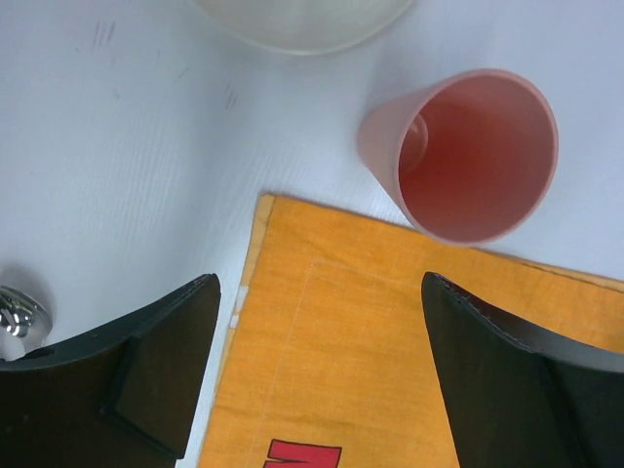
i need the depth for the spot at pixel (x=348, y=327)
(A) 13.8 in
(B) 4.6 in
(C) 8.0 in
(A) 13.8 in
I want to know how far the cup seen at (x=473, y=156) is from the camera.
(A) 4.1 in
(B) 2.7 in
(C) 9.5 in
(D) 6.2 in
(C) 9.5 in
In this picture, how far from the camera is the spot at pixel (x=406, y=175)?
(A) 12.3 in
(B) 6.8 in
(A) 12.3 in
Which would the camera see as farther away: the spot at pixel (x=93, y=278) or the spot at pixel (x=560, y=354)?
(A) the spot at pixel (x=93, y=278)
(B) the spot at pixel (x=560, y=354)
(A) the spot at pixel (x=93, y=278)
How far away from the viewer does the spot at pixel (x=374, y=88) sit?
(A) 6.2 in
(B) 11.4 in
(B) 11.4 in
